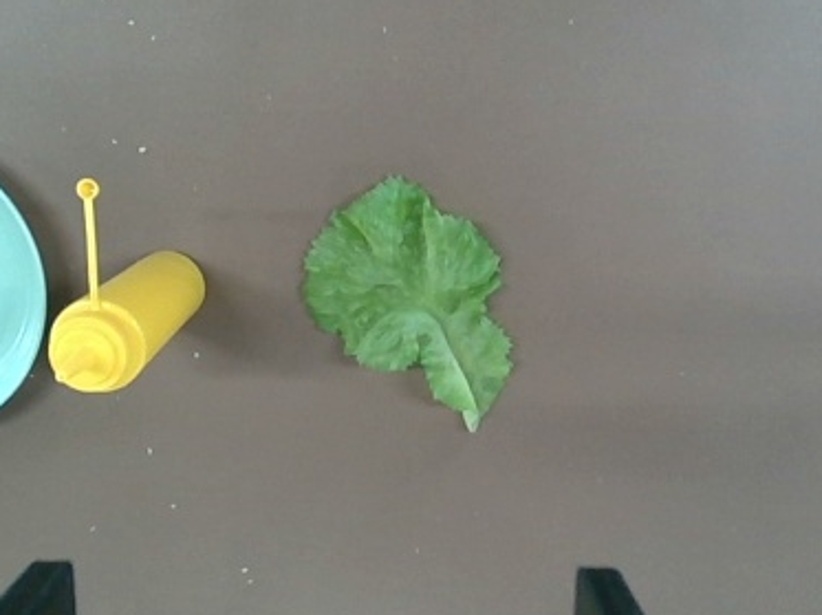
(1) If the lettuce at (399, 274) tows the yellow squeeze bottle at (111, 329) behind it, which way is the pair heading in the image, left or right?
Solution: right
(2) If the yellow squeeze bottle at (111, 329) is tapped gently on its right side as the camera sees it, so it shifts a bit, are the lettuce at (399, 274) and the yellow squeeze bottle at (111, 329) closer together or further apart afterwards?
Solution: further apart
